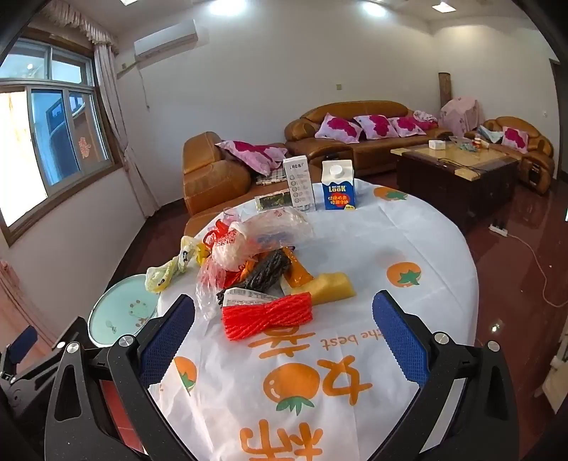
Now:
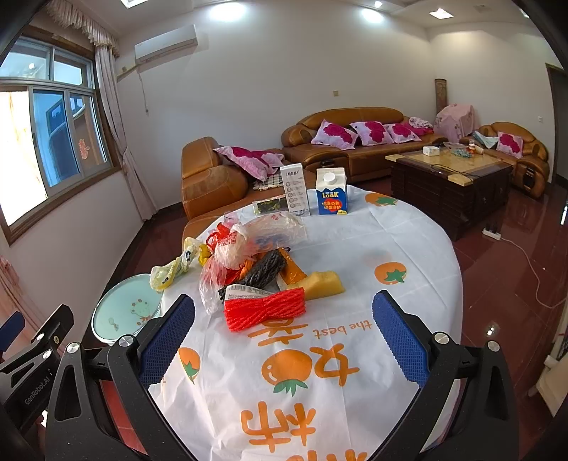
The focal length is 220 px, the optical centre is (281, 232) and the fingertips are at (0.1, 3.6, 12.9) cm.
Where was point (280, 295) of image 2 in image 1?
[283, 301]
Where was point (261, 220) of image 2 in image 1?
[263, 217]
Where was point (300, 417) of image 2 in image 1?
[306, 437]
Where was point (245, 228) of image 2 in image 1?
[245, 226]
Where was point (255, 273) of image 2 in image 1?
[257, 275]
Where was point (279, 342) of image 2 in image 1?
[283, 354]
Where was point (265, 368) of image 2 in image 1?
[266, 384]
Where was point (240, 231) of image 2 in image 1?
[240, 229]
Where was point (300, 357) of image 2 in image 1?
[307, 372]
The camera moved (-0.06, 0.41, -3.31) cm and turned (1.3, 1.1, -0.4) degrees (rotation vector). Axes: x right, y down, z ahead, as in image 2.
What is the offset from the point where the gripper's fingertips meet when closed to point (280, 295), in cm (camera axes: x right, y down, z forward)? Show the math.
In image 1: (283, 301)
Lens distortion: small
Corrected for the turn = (283, 301) rotated by (-1.3, -1.1, 0.4) degrees = (278, 307)
Shift in y = 307 - 295 = 12 px
Pixels from centre = 307 - 232 = 75 px
Depth = (focal length × move down - pixels from centre × move ahead) / shift = (220 × 0.41 - 75 × (-3.31)) / 12 = (90.2 - (-248.25)) / 12 = 338.45 / 12 = 28.2 cm
Right of the camera ≈ -0.1 cm
Down from the camera ≈ 8.3 cm
Offset = (right, down, depth) - fingertips = (-0.1, 8.3, 28.2) - (0.1, 3.6, 12.9) = (-0.2, 4.7, 15.3) cm
Between the fingers? no
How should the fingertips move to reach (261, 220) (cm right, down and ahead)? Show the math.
In image 1: (263, 217)
Lens distortion: small
Corrected for the turn = (263, 217) rotated by (-1.3, -1.1, 0.4) degrees = (259, 222)
Shift in x = 259 - 261 = -2 px, too small to triangulate
Estimated depth ≈ 35.4 cm
Right of the camera = (x - centre x) × depth / focal length = (261 - 281) × 35.4 / 220 = -3.2 cm
Down from the camera = (y - centre y) × depth / focal length = (220 - 232) × 35.4 / 220 = -1.9 cm
Offset = (right, down, depth) - fingertips = (-3.2, -1.9, 35.4) - (0.1, 3.6, 12.9) = (-3.3, -5.5, 22.5) cm
Between the fingers? no
